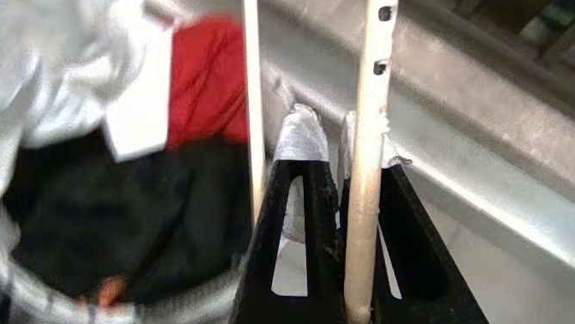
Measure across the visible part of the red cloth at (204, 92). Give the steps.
Actual size ≈ 13.5 cm
Edge pixels: (201, 19), (207, 138)
Size in the image = √((207 - 201)² + (138 - 19)²) = 119 px
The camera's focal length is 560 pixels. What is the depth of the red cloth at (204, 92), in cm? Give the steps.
Depth = focal length · actual size / size in the image = 560 · 13.5 / 119 = 63.5 cm
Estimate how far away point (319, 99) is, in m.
0.96
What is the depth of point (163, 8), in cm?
102.7
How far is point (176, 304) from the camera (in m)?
0.53
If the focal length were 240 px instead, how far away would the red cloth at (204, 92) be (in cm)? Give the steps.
Depth = focal length · actual size / size in the image = 240 · 13.5 / 119 = 27.2 cm
